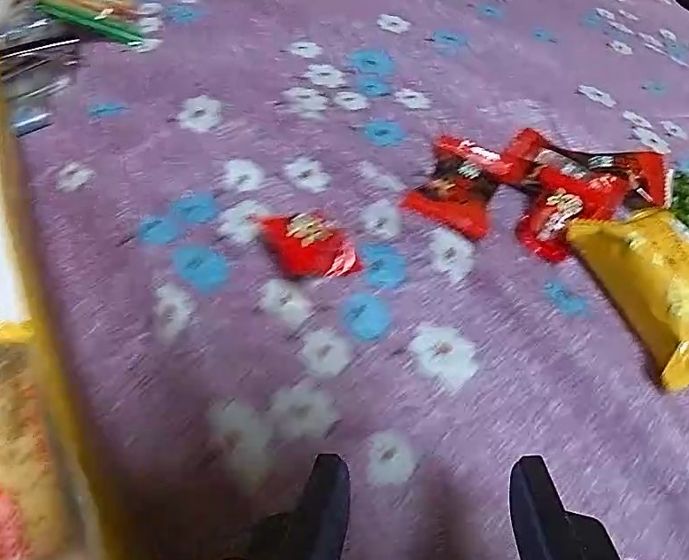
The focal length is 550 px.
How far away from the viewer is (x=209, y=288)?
199 mm

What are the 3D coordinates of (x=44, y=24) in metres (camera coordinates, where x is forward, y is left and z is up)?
(0.290, 0.202, 0.169)

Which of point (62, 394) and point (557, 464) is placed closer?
point (62, 394)

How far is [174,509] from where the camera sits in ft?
0.49

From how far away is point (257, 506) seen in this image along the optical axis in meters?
0.15

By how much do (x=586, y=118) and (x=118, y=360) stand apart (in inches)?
11.42

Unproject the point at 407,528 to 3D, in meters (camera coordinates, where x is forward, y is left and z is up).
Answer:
(0.150, -0.017, -0.074)

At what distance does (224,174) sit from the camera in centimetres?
24.1

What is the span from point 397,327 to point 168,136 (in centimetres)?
15.4

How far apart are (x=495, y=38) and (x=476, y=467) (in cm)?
31.5

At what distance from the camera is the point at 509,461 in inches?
6.52

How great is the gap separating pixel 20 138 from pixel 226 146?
126 mm

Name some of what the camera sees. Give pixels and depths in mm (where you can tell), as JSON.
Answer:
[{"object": "yellow-edged box", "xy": [19, 213]}, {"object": "purple flowered tablecloth", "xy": [480, 71], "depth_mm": 324}]

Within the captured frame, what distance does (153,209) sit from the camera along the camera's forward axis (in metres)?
0.23

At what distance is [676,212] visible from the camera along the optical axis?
232mm

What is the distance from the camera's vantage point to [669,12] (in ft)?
1.54

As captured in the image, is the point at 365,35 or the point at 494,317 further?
the point at 365,35

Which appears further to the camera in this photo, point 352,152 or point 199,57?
point 199,57
